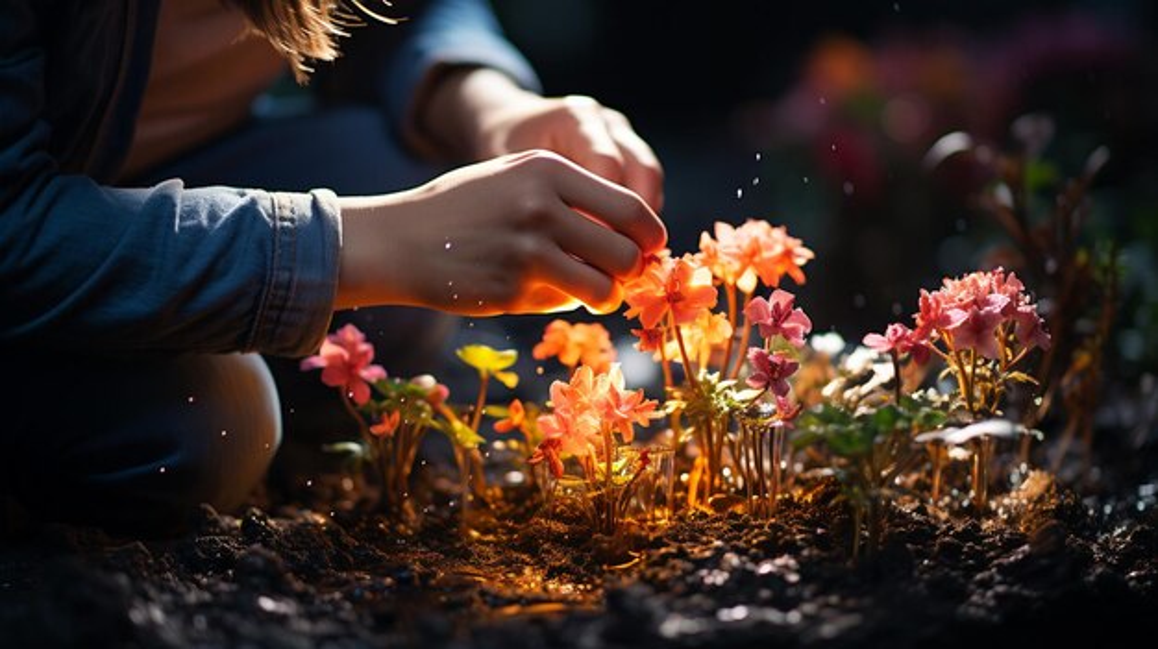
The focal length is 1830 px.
**200 centimeters — is the jacket cuff at (300, 274) closer than that to the camera?**
Yes

**What is the depth value of the spot at (65, 485)?**
Roughly 118.3 centimeters from the viewpoint.

**How far is the spot at (43, 261) to the jacket cuff at (300, 274)?**
That's roughly 14.6 centimeters.

**The spot at (145, 435) — depth?**
Close to 116.4 centimeters.

**How far away from the viewer does the spot at (30, 361) sit?**
Maybe 115.7 centimeters.

**From where this photo was taken, how far away is the spot at (43, 261)?**
Close to 103.4 centimeters.

